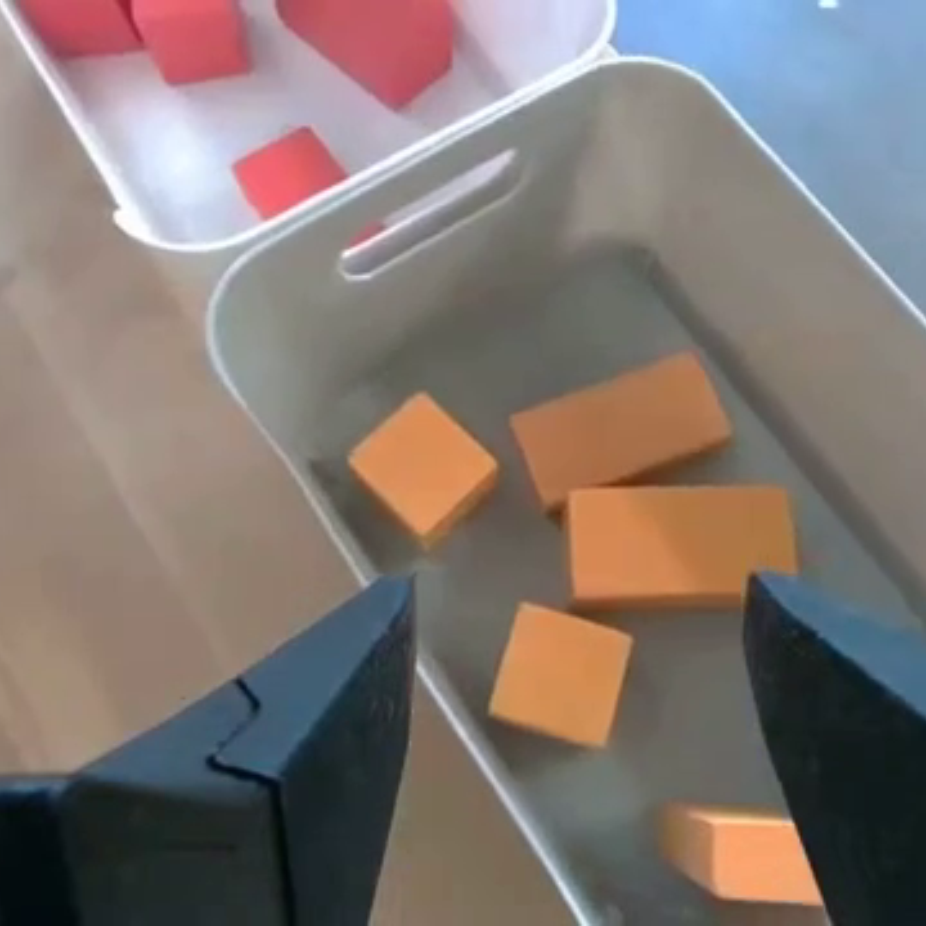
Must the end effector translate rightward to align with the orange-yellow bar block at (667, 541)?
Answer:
yes
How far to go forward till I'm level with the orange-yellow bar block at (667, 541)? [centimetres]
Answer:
10.4
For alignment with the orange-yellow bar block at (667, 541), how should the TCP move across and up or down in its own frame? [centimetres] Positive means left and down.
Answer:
(-3.1, +4.1)
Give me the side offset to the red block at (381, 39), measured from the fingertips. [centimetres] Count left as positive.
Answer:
+5.5
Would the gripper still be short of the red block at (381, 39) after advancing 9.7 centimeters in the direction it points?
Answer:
yes
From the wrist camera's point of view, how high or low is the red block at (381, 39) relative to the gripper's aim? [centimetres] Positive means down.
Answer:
-9.3
